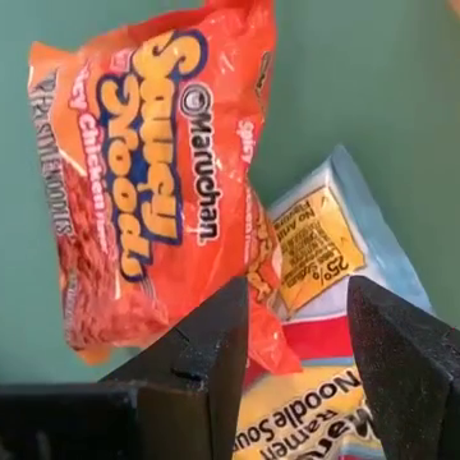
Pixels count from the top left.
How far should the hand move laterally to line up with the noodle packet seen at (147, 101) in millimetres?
52 mm left
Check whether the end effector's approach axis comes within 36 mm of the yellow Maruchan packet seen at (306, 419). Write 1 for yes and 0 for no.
0
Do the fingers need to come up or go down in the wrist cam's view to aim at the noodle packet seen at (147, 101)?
up
